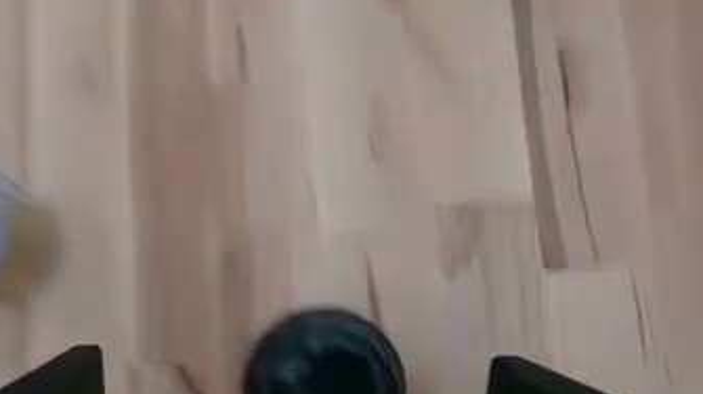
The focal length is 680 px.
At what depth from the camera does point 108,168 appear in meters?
0.303

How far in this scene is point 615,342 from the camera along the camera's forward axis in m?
0.286

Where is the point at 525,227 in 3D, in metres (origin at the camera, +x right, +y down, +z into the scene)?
(0.070, 0.013, 0.297)

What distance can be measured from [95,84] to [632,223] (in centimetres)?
24.2

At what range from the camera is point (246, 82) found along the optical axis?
31.2 centimetres

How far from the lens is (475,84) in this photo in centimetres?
31.1

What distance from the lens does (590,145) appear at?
305 mm

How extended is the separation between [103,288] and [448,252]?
151mm

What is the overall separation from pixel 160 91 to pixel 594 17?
19.2 cm

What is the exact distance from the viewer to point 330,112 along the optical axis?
1.014ft

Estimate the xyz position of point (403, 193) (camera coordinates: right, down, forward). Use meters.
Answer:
(0.021, -0.001, 0.300)

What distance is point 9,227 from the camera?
0.792ft

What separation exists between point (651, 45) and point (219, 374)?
22.9cm

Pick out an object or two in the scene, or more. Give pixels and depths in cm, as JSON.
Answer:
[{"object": "black-topped spice jar", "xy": [326, 386], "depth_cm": 17.9}]

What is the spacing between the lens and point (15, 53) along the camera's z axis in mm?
317

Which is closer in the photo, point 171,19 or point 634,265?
point 634,265

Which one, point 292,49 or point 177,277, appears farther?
point 292,49

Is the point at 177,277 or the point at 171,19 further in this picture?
the point at 171,19
